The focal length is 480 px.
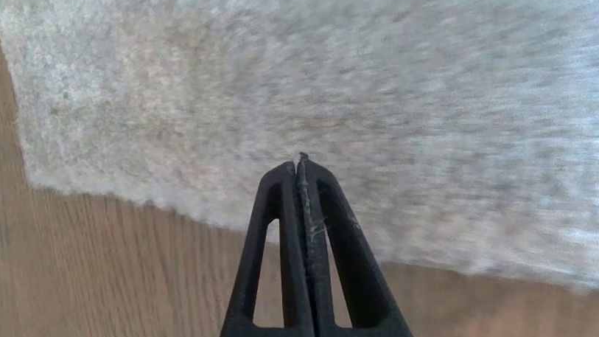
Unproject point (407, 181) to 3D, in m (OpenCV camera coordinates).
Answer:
(0.039, 0.005, 0.177)

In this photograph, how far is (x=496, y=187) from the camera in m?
0.166

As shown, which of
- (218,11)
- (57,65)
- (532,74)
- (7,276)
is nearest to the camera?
(532,74)

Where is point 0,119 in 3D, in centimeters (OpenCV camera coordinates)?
(-17.7, -2.9, 26.8)

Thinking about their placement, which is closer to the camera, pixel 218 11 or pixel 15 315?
pixel 218 11

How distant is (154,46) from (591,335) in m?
0.204

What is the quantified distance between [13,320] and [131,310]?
10.9cm

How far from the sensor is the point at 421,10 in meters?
0.167

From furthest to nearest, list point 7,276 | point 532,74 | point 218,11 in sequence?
point 7,276 > point 218,11 > point 532,74

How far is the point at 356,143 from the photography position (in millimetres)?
182

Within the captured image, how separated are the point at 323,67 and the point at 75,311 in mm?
211

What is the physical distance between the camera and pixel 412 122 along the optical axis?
0.173 metres

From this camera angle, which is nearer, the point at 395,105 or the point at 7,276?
the point at 395,105

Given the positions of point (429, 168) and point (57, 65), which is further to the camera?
point (57, 65)

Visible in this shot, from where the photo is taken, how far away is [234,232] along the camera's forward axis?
0.712 feet

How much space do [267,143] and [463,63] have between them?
7.8cm

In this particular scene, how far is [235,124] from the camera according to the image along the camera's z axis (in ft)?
0.659

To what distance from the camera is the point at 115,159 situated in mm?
233

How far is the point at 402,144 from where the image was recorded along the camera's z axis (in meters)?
0.176

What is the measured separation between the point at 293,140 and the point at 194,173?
0.053 metres

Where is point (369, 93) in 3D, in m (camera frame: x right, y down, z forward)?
(0.025, -0.027, 0.177)

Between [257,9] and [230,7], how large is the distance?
0.040 ft

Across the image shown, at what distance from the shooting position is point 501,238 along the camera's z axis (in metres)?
0.170
